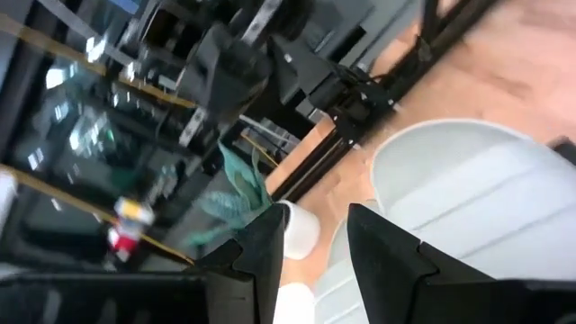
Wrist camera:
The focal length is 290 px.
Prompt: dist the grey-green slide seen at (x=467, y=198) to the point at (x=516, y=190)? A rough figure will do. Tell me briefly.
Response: Around 21 mm, point to point.

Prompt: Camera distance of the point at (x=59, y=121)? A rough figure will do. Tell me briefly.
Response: 3253 mm, roughly.

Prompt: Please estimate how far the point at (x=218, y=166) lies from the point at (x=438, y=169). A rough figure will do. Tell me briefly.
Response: Best guess: 980 mm.

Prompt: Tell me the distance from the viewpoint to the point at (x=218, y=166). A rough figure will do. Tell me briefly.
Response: Somewhere near 1092 mm.

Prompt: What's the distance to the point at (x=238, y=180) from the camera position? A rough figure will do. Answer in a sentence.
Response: That's 527 mm.

